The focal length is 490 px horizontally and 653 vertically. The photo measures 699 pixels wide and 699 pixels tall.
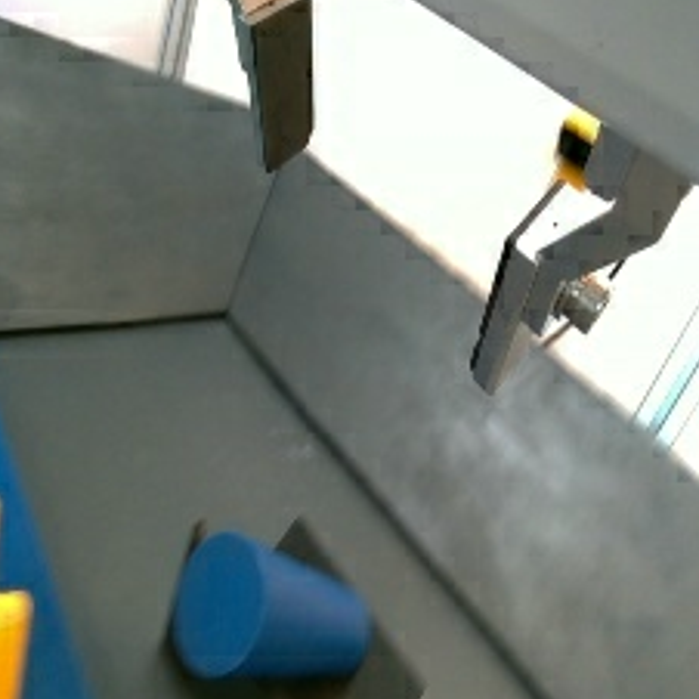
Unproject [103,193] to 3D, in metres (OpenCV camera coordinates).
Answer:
(-0.240, -0.115, 0.467)

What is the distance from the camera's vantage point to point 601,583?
0.40 m

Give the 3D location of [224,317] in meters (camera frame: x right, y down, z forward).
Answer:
(-0.150, -0.030, 0.581)

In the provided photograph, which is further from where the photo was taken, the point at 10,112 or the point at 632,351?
the point at 632,351

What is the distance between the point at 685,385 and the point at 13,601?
0.55 metres

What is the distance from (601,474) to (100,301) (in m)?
0.48

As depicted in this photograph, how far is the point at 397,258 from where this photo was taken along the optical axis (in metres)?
0.56

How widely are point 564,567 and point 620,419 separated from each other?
12.3 cm

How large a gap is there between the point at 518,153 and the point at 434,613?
1.353 ft

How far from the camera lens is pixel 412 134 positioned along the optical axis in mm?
661

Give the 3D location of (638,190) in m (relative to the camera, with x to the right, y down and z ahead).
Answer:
(0.056, -0.023, 0.093)

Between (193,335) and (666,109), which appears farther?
(193,335)

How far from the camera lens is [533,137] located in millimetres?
574

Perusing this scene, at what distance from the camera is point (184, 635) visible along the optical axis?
19.0 centimetres

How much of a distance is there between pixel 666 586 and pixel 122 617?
41.0 cm

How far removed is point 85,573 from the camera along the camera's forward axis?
295 millimetres

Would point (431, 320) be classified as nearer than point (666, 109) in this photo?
No

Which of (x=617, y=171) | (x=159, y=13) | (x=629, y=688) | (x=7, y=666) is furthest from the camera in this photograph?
(x=159, y=13)

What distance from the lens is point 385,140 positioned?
686 mm

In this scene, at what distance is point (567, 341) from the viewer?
570 millimetres

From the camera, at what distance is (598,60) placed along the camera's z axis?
6.6 cm

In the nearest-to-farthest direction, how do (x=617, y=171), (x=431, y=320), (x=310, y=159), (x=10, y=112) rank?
1. (x=617, y=171)
2. (x=10, y=112)
3. (x=431, y=320)
4. (x=310, y=159)

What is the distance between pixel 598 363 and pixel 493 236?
0.547 feet
